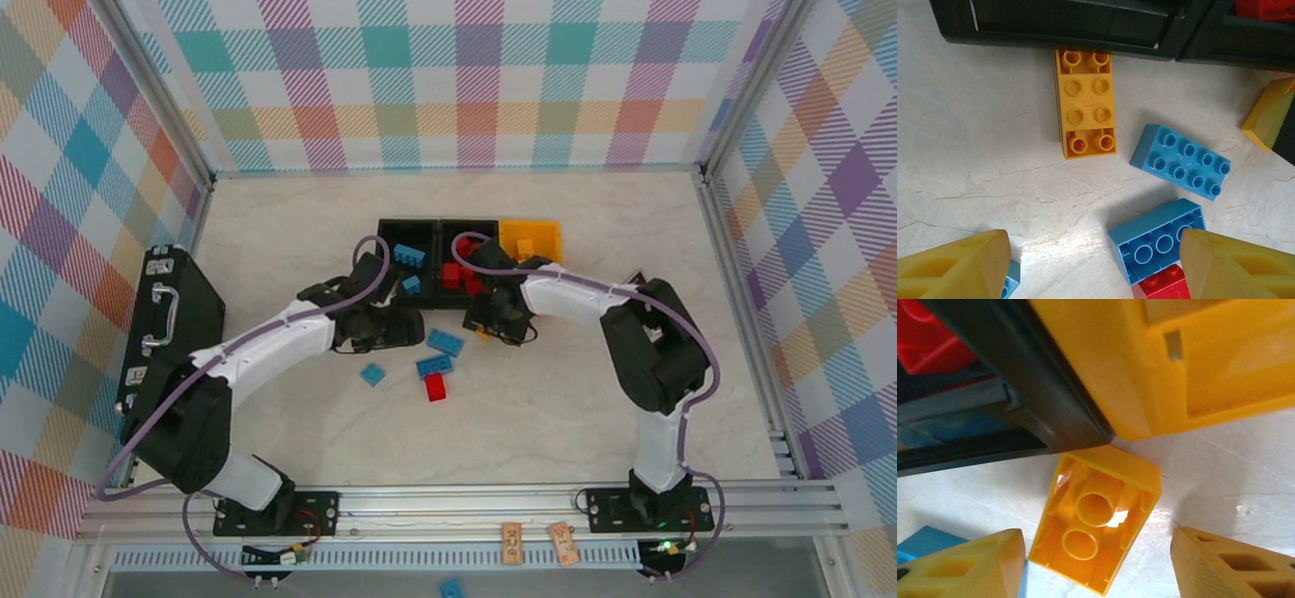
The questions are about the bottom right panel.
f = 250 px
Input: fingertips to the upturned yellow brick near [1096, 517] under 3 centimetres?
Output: yes
